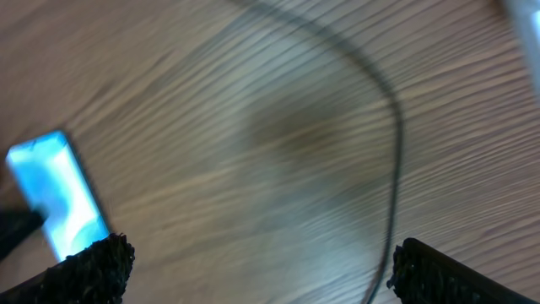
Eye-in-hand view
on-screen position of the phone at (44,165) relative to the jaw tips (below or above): above
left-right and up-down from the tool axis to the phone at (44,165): 24.0 cm left, then 6.4 cm down
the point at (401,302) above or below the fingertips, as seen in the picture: below
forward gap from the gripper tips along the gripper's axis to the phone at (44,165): 18.3 cm
